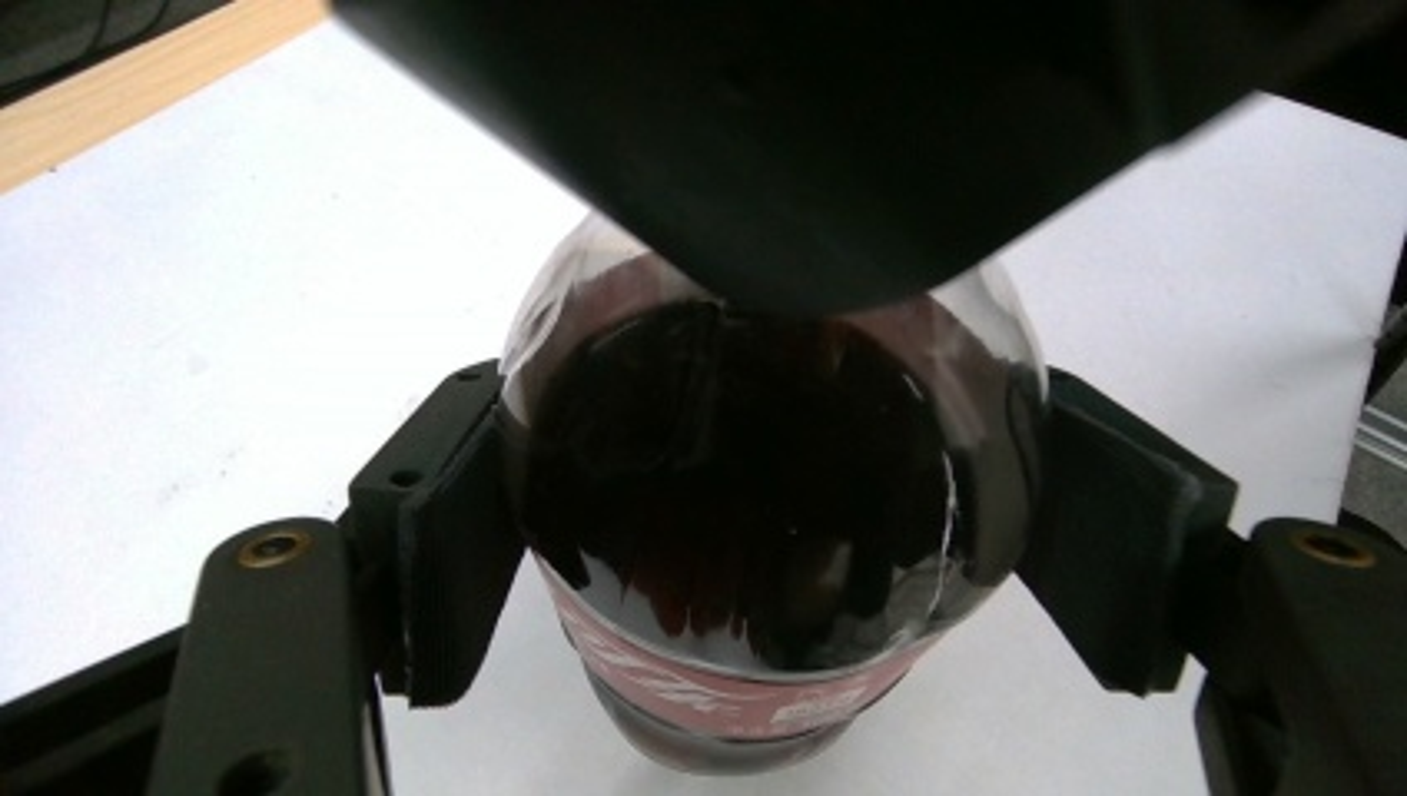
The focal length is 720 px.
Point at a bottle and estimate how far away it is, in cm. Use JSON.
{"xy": [774, 469], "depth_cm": 7.1}
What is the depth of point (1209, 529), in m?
0.073
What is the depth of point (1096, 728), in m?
0.203
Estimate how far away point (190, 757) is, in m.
0.047
